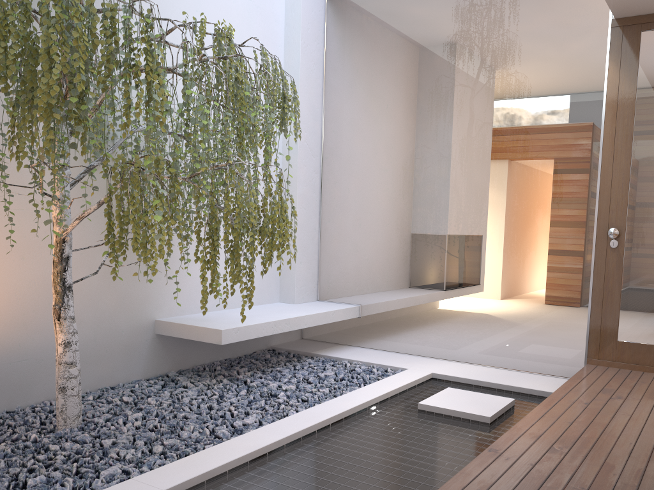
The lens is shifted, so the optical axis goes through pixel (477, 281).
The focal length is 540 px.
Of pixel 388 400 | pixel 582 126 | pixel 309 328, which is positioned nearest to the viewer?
pixel 388 400

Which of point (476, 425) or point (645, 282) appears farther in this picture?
point (645, 282)

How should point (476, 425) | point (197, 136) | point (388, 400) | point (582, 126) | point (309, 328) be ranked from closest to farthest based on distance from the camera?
1. point (197, 136)
2. point (476, 425)
3. point (388, 400)
4. point (582, 126)
5. point (309, 328)

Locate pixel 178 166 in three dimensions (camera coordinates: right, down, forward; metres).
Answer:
(-1.45, -0.56, 2.59)

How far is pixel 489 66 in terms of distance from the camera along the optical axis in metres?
4.18

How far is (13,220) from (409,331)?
2717 millimetres

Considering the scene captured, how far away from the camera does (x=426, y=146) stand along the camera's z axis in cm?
447

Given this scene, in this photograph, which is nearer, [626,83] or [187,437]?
[187,437]

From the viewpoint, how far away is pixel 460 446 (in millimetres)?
2851

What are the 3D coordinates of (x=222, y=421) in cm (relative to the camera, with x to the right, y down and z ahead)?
(-143, 79, 304)

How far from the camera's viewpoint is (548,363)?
13.5 ft

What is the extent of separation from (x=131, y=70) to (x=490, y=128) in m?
2.60

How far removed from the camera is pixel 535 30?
13.2ft

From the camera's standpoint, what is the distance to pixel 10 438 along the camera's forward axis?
2.72 metres

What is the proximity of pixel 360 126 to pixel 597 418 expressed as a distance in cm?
332

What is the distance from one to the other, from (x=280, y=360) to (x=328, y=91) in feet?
7.97

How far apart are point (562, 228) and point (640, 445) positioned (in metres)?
1.93

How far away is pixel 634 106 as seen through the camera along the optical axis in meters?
3.73

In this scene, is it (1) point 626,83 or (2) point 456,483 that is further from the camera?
(1) point 626,83

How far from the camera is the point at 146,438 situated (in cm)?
277

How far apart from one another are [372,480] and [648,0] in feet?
10.7

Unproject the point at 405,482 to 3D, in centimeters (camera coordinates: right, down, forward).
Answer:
(-31, 91, 243)

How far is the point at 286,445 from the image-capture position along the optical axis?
2.78 m
